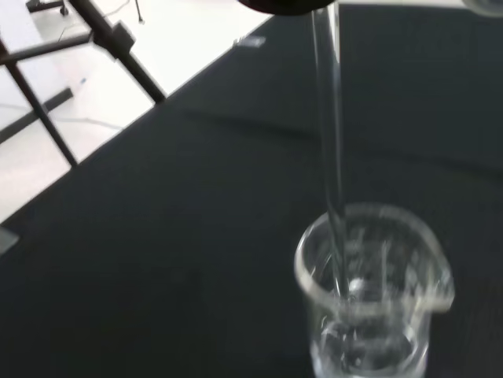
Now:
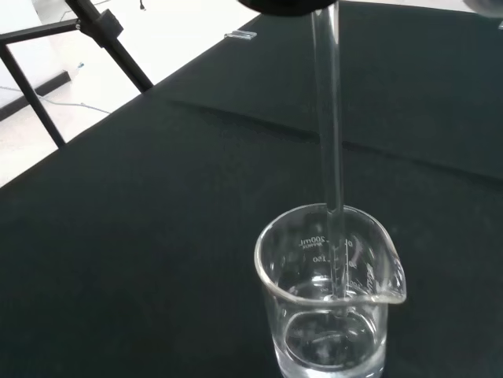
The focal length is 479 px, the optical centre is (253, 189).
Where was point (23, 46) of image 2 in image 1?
[26, 63]
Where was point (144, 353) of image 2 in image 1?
[177, 365]
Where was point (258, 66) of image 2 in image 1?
[270, 74]
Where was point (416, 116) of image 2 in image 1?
[434, 117]
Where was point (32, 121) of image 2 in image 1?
[38, 139]
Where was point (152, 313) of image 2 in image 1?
[182, 325]
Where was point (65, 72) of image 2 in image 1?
[68, 88]
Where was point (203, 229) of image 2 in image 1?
[227, 238]
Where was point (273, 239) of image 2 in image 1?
[314, 243]
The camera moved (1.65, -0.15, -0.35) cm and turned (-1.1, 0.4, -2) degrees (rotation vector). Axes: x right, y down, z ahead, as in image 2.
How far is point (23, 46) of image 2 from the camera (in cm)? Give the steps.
Match in image 1: (26, 63)
Lens distortion: small
With the camera's turn undone = (26, 63) rotated by (1.1, -0.4, 2) degrees = (25, 45)
Disparity in x = 25 - 23 = 2 px, too small to triangulate
Depth by eye: about 217.9 cm
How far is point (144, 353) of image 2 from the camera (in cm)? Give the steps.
Match in image 1: (177, 365)
Lens distortion: small
With the camera's turn undone = (177, 365) rotated by (1.1, -0.4, 2) degrees = (168, 352)
Disparity in x = 168 - 144 = 24 px
Pixels from centre = 168 - 253 = -85 px
Depth = (focal length * move right - pixels from centre * move ahead) / disparity = (479 * 1.65 - (-85) * (-0.35)) / 24 = (790.35 - 29.75) / 24 = 760.6 / 24 = 31.7 cm
